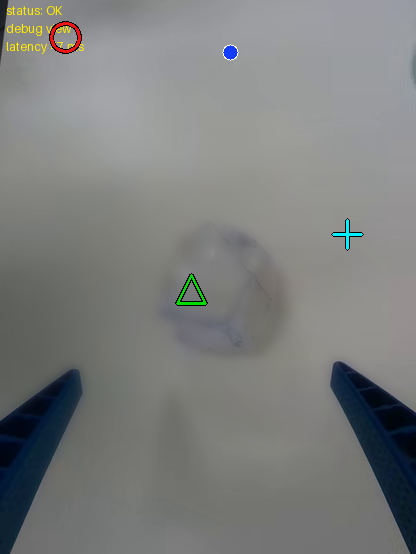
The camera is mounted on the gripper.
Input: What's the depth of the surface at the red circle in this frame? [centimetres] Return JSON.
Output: {"value_cm": 35.1}
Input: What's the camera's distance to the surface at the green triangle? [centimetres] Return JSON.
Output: {"value_cm": 18.9}
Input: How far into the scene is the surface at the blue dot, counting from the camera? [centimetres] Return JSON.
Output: {"value_cm": 33.0}
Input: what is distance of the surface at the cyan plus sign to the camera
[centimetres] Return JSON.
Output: {"value_cm": 26.2}
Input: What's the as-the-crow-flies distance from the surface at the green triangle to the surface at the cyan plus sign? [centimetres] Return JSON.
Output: {"value_cm": 14.4}
